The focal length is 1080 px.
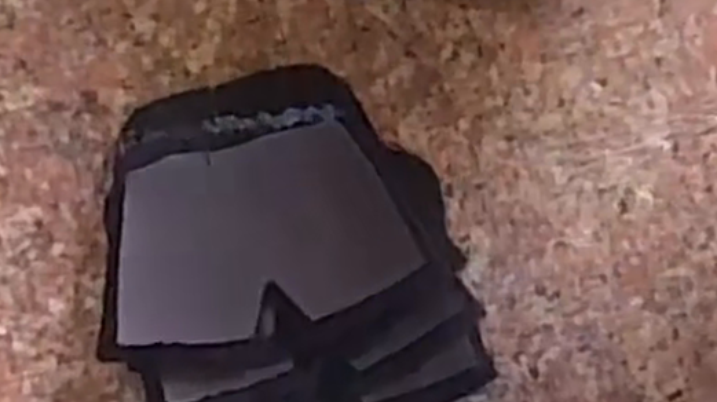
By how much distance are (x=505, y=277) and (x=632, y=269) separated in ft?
0.140

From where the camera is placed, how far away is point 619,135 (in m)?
0.356

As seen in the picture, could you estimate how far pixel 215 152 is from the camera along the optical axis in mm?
329

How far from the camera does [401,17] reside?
353mm

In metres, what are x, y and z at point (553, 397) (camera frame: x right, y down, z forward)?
(0.063, 0.063, 0.349)

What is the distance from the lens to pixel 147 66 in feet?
1.136

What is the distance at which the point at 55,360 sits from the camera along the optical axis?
33.9 cm

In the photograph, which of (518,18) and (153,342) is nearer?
(153,342)

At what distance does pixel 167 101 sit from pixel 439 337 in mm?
113

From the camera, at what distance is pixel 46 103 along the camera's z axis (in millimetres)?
343

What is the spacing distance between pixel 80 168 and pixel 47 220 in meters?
0.019

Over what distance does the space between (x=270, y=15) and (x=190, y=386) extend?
119 millimetres

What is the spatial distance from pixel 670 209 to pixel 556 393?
7.1 centimetres

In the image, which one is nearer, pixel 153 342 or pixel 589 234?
pixel 153 342

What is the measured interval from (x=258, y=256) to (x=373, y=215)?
0.121ft

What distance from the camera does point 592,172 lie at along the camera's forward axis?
0.355 m

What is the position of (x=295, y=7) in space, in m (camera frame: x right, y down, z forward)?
(-0.020, -0.063, 0.351)

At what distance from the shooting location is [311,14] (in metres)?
0.351

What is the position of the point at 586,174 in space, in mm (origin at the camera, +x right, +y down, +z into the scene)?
(75, -9, 355)

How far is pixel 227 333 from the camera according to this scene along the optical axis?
0.324 metres
